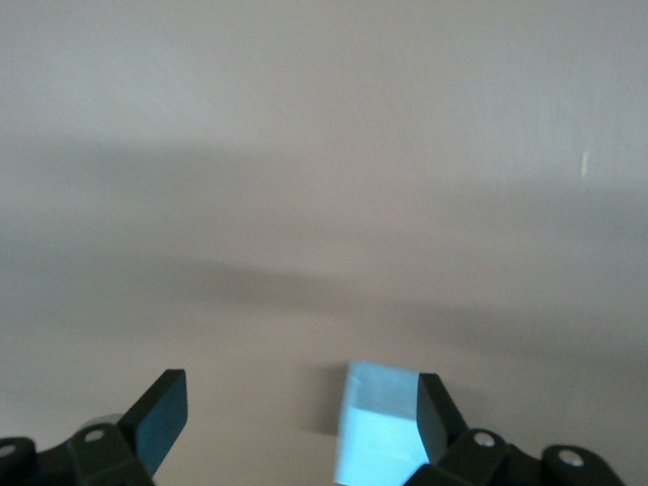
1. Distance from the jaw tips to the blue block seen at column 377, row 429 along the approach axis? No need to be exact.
12 cm
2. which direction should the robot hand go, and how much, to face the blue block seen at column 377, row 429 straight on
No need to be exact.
5 cm right and 8 cm down
